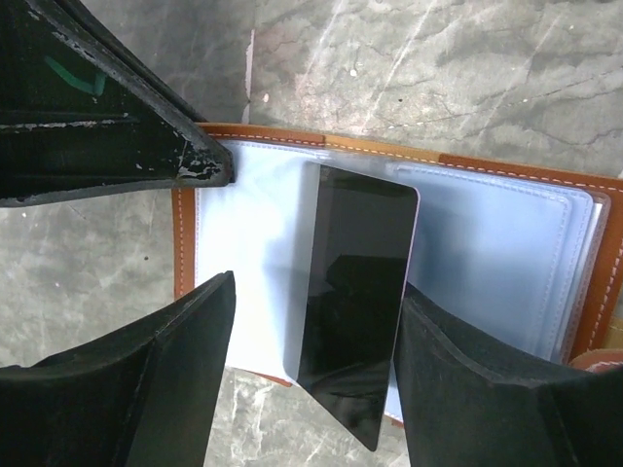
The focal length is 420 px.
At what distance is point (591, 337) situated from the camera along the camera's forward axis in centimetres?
12.7

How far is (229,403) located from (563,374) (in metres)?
0.172

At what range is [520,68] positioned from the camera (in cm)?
12.4

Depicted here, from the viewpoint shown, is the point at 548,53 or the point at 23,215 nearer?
the point at 548,53

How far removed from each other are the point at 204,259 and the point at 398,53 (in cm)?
10.8

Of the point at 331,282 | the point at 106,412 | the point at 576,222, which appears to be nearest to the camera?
the point at 106,412

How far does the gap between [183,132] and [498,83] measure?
104 mm

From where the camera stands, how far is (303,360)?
0.156 metres

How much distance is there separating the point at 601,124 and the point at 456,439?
3.94 inches

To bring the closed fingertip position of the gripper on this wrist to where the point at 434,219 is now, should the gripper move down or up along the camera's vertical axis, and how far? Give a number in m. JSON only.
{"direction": "up", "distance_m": 0.023}

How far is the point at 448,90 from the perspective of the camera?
0.134 meters

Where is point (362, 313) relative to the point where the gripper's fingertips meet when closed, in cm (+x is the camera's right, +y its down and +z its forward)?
(1.7, 0.8, -1.2)

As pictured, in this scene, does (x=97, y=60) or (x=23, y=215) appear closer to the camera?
(x=97, y=60)

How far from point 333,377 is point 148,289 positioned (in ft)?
0.374

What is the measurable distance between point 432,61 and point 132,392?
4.90 inches

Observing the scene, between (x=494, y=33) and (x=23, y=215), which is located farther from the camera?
(x=23, y=215)

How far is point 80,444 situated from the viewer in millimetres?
60

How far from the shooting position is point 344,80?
0.149 m

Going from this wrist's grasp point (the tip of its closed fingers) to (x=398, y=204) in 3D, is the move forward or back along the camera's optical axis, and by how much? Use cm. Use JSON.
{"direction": "back", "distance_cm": 2.4}

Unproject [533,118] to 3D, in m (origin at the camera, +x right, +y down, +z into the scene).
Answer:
(0.067, -0.035, 0.125)

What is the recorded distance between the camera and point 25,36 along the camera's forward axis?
0.121 meters

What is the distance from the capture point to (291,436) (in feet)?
0.628

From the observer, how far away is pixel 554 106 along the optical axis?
0.122 m

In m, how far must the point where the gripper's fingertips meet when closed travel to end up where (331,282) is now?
0.009

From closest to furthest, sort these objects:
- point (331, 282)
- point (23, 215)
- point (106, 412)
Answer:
point (106, 412) → point (331, 282) → point (23, 215)

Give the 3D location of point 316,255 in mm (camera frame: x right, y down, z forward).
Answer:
(2, 8, 148)

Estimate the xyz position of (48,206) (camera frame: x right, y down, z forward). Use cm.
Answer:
(-14.5, -1.5, 23.7)
